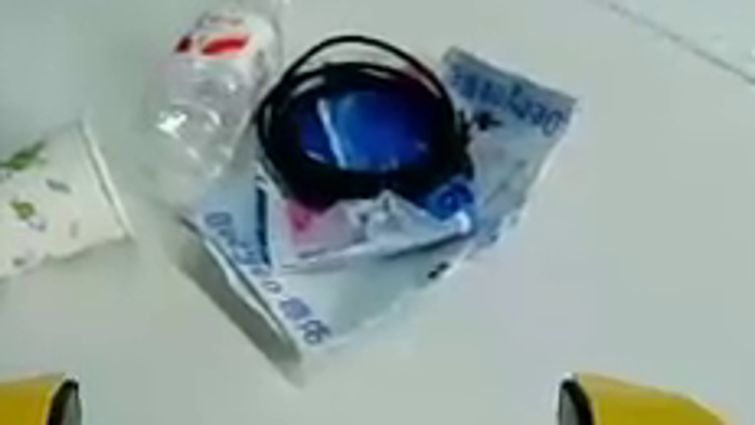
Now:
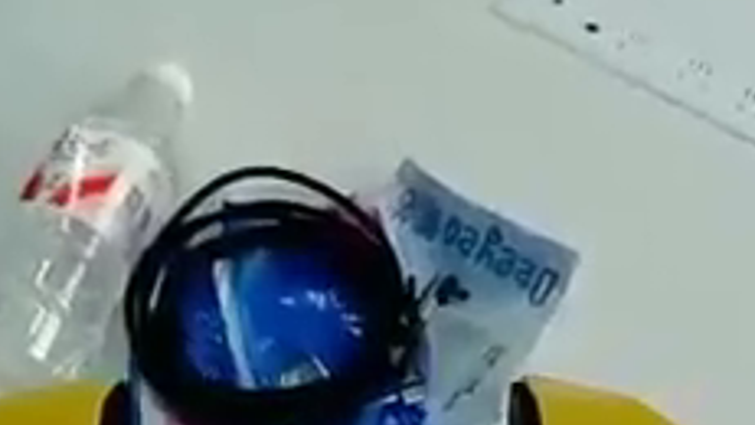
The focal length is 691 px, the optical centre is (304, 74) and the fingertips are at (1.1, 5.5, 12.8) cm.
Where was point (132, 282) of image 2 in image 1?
[260, 108]
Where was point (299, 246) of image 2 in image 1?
[380, 90]
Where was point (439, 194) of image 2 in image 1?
[476, 68]
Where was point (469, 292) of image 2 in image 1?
[500, 122]
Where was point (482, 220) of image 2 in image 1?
[508, 81]
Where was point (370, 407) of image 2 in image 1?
[435, 191]
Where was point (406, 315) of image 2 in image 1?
[459, 130]
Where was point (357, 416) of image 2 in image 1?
[427, 193]
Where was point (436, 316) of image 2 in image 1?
[478, 141]
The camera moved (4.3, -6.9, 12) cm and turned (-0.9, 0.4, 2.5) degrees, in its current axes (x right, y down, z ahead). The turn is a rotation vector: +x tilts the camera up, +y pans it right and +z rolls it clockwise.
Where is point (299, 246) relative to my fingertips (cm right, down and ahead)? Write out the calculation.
Same point in image 1: (380, 90)
Lens distortion: small
Corrected for the turn = (380, 90) rotated by (0.9, -0.4, -2.5) degrees = (375, 76)
Shift in y = 76 - 246 = -170 px
Pixels from centre = 76 - 74 = 2 px
Depth = (focal length × move down - pixels from centre × move ahead) / shift = (691 × (-6.9) - 2 × 12) / (-170) = (-4767.9 - 24) / (-170) = -4791.9 / (-170) = 28.2 cm
Right of the camera ≈ -0.2 cm
Down from the camera ≈ 7.2 cm
From the fingertips = (right, down, depth) - fingertips = (-0.2, 7.2, 28.2) - (1.1, 5.5, 12.8) = (-1.3, 1.7, 15.4) cm
Between the fingers? no
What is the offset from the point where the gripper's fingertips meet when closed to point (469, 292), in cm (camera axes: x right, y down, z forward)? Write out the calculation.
Same point in image 1: (500, 122)
Lens distortion: significant, but it mostly cancels in the depth
Corrected for the turn = (500, 122) rotated by (0.9, -0.4, -2.5) degrees = (496, 103)
Shift in y = 103 - 292 = -189 px
Pixels from centre = 103 - 74 = 29 px
Depth = (focal length × move down - pixels from centre × move ahead) / shift = (691 × (-6.9) - 29 × 12) / (-189) = (-4767.9 - 348) / (-189) = -5115.9 / (-189) = 27.1 cm
Right of the camera ≈ 6.8 cm
Down from the camera ≈ 9.1 cm
From the fingertips = (right, down, depth) - fingertips = (6.8, 9.1, 27.1) - (1.1, 5.5, 12.8) = (5.7, 3.6, 14.3) cm
Between the fingers? no
